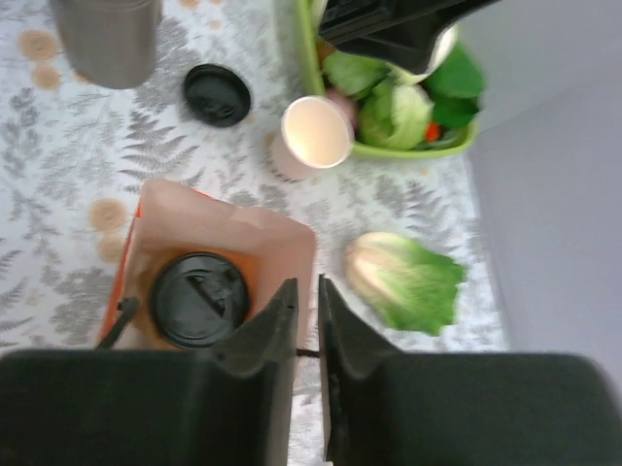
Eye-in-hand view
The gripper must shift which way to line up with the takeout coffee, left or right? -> left
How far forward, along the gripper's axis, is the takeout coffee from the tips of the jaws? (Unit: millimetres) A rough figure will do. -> 94 mm
